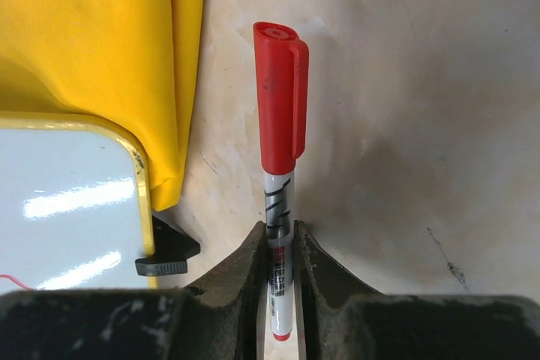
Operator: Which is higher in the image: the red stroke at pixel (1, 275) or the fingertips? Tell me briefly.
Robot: In the image, the fingertips appear higher than the red stroke at pixel (1, 275).
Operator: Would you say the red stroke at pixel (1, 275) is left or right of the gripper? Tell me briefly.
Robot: Confirmed: left.
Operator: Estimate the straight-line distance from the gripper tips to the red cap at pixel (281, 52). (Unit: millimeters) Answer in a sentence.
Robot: The red cap at pixel (281, 52) is 85 mm away.
